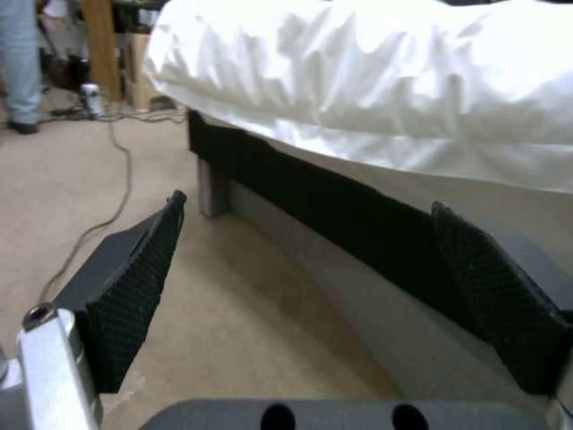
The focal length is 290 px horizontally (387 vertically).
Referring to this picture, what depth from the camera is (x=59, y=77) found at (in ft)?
8.301

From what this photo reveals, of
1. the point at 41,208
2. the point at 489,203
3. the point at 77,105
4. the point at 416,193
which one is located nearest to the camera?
the point at 489,203

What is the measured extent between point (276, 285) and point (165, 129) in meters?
1.444

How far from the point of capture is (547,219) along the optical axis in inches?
12.48

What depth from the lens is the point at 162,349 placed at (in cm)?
63.3

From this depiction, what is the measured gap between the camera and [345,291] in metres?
0.696

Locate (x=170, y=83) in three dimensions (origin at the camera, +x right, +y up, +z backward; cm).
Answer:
(-29.8, 26.0, -74.2)

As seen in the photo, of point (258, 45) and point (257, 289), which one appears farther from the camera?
point (257, 289)

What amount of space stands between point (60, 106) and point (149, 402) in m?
2.193

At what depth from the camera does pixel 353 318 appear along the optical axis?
0.684 metres

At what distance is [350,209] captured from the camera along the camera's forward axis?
57.2 centimetres

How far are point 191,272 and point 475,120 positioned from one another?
0.727 meters

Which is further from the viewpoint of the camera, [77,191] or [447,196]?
[77,191]

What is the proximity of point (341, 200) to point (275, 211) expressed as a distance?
0.364 metres

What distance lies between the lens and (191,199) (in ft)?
3.835

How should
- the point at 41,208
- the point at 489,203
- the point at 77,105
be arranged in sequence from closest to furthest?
1. the point at 489,203
2. the point at 41,208
3. the point at 77,105

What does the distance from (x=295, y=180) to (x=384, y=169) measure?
0.900ft

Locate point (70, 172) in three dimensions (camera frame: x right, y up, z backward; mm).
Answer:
(-963, 155, -1284)

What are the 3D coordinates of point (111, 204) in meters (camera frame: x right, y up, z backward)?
(-0.666, 0.042, -1.101)

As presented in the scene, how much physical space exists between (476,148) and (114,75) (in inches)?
105.15

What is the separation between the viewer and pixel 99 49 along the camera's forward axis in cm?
228.0

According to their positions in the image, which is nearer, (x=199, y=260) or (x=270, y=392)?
(x=270, y=392)

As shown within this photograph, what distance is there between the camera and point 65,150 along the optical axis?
149.2cm
